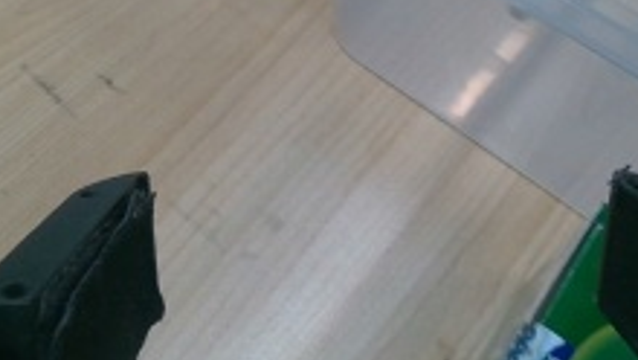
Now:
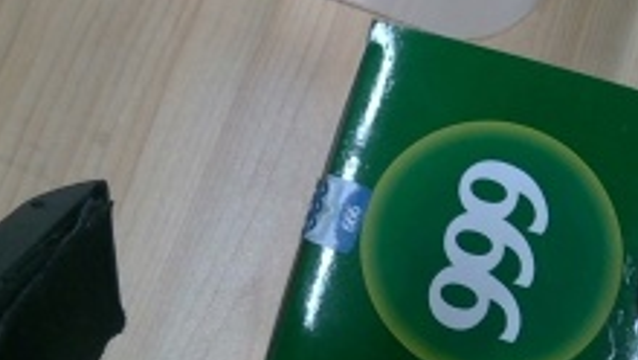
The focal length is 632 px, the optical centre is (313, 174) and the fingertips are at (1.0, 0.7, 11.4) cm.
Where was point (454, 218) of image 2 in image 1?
out of view
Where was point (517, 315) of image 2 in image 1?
out of view
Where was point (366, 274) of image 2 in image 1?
out of view
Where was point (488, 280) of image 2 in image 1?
out of view
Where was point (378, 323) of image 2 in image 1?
out of view
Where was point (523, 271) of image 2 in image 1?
out of view
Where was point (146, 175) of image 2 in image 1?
[306, 269]
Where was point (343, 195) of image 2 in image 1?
[548, 345]
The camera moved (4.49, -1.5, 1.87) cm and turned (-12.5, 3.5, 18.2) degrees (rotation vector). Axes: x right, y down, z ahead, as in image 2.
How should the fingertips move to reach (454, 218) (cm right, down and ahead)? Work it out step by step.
In image 1: out of view, so can't triangulate
Depth by eye ≈ 13.5 cm
Right of the camera = (x - centre x) * depth / focal length = (454 - 313) * 13.5 / 632 = 3.0 cm
Down from the camera = (y - centre y) * depth / focal length = (218 - 174) * 13.5 / 632 = 0.9 cm
From the fingertips = (right, down, depth) - fingertips = (3.0, 0.9, 13.5) - (1.0, 0.7, 11.4) = (2.0, 0.2, 2.1) cm
Would the fingertips close on that exact spot? no
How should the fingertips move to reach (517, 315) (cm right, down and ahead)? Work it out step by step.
In image 1: out of view, so can't triangulate
Depth by eye ≈ 13.1 cm
Right of the camera = (x - centre x) * depth / focal length = (517 - 313) * 13.1 / 632 = 4.2 cm
Down from the camera = (y - centre y) * depth / focal length = (315 - 174) * 13.1 / 632 = 2.9 cm
From the fingertips = (right, down, depth) - fingertips = (4.2, 2.9, 13.1) - (1.0, 0.7, 11.4) = (3.2, 2.2, 1.7) cm
Would the fingertips close on that exact spot? no
